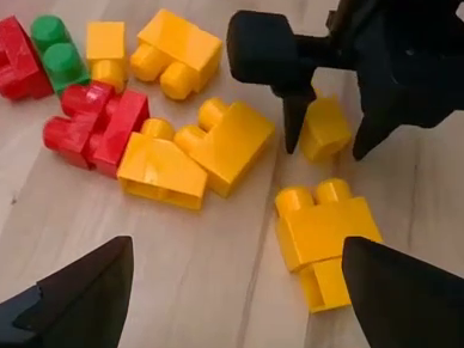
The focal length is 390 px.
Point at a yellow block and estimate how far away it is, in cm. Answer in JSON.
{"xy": [224, 142], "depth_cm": 29.0}
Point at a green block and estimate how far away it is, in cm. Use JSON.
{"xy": [63, 67], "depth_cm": 30.3}
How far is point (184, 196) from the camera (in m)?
0.297
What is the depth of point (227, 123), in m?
0.294
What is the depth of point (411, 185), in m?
0.326
